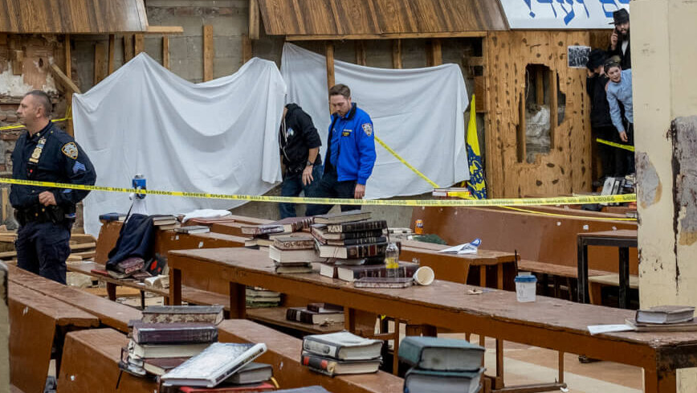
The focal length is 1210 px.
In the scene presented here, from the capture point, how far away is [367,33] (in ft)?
52.7

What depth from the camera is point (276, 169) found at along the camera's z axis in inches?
615

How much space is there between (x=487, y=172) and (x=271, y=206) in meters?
3.22

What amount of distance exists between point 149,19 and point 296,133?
9.31 feet

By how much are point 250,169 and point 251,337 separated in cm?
1018

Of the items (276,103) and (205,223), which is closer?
(205,223)

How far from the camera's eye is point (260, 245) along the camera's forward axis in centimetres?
916

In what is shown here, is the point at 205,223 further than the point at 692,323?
Yes

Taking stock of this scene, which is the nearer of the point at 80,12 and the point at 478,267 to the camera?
the point at 478,267

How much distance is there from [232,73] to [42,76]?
2438 millimetres

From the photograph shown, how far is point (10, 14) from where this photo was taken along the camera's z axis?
47.6 ft

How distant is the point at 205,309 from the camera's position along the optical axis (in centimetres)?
518

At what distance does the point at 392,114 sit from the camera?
1635cm

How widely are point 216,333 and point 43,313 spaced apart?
1423 millimetres

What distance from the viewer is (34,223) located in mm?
9205

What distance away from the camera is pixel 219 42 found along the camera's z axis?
15.9 m

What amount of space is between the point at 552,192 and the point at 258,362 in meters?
12.7

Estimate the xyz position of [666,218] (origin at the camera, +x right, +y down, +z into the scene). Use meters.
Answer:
(1.72, 0.12, 6.55)

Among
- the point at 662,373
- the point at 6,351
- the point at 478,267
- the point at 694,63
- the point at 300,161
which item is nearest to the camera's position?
the point at 6,351

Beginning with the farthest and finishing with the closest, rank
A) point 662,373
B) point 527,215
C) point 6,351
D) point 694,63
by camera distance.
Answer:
point 527,215 > point 694,63 > point 662,373 > point 6,351

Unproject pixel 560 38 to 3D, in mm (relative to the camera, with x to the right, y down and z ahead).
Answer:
(3041, -2265, 17281)

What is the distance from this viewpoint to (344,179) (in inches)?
515

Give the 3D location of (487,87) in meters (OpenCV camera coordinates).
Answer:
(1.95, -1.53, 16.94)
